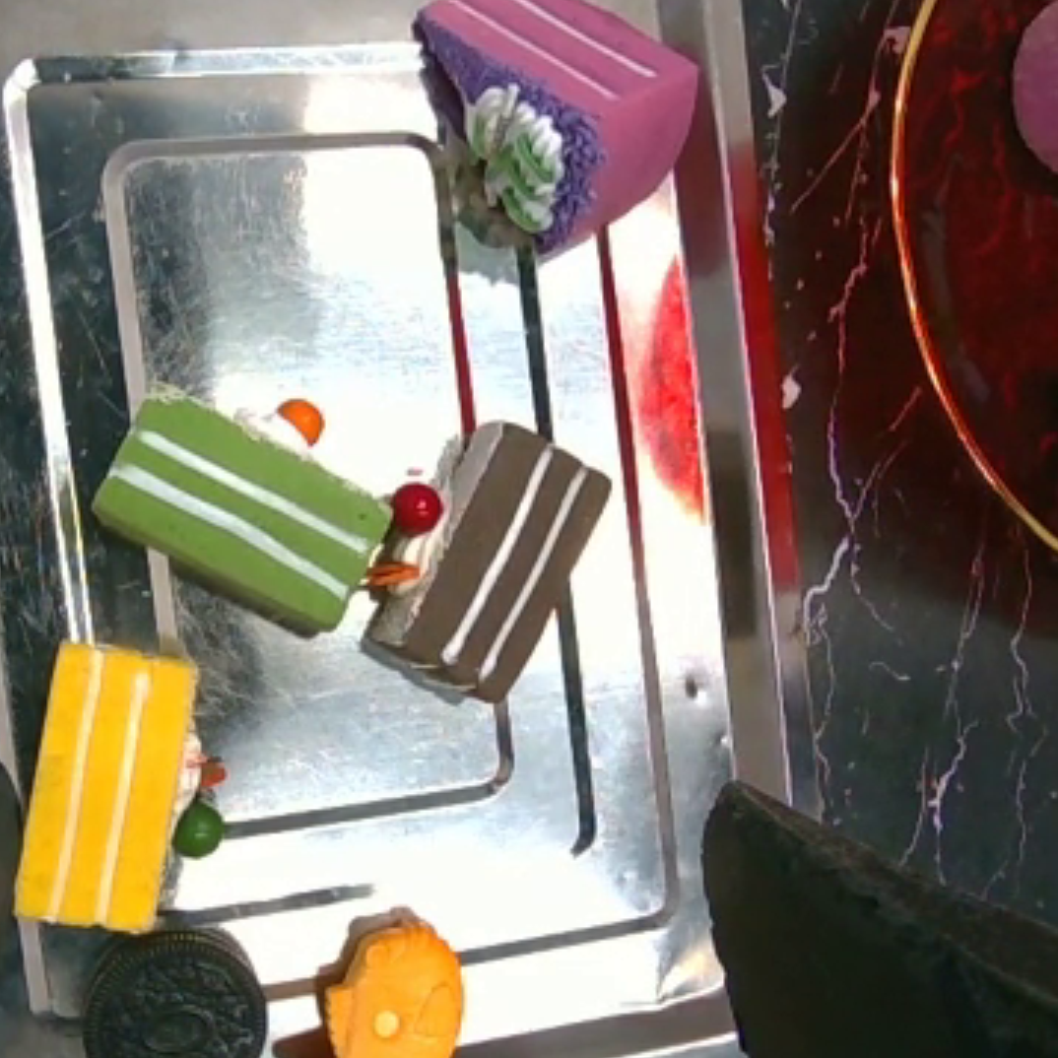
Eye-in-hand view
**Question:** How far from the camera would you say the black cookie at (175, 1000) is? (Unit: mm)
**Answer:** 285mm

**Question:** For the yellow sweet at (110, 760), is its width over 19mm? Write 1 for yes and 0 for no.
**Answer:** 1

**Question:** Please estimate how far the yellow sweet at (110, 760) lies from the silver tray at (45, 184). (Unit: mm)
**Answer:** 145mm

